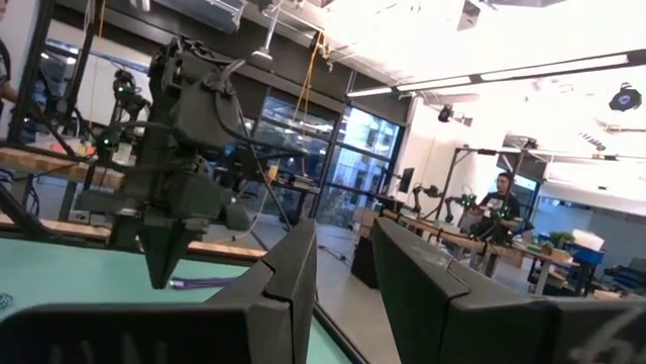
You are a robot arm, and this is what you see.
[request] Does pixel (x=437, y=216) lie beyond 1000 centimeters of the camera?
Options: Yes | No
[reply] No
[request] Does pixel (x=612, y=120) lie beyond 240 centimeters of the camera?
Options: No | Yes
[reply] Yes
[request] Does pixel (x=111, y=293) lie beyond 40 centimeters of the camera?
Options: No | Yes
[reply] Yes
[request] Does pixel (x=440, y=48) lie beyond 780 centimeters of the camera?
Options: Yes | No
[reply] No
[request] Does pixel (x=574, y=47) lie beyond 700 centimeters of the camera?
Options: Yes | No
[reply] No
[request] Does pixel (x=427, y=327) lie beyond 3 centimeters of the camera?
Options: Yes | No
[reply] Yes
